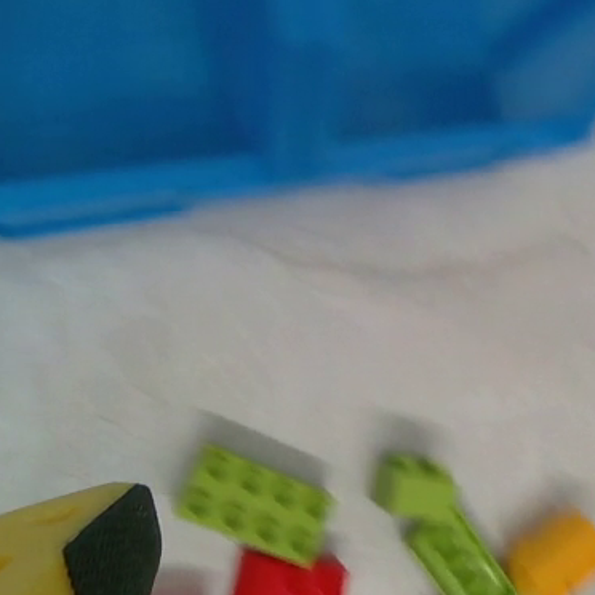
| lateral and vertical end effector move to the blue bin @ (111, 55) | Left by 12.7 centimetres, then up by 3.9 centimetres. |
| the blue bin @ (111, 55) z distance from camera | 28.2 centimetres. |
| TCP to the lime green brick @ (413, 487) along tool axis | 14.6 centimetres. |
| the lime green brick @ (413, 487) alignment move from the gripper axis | Right by 0.9 centimetres, then down by 13.8 centimetres. |
